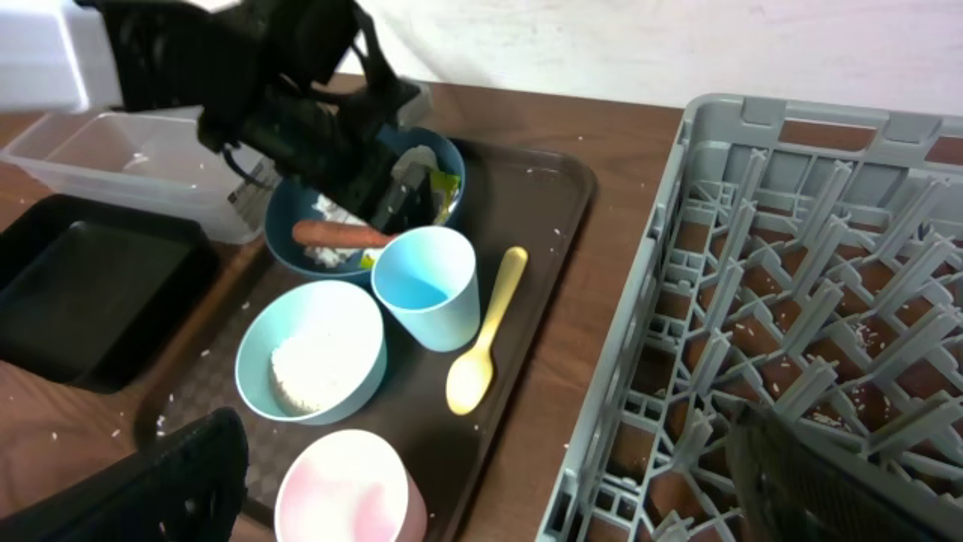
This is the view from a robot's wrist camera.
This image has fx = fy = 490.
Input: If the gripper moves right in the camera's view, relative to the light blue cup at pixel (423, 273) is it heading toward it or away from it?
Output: Away from it
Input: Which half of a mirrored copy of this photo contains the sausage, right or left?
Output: Right
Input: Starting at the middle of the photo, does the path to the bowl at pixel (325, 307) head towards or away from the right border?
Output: Away from
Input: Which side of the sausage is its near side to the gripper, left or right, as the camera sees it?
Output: Right
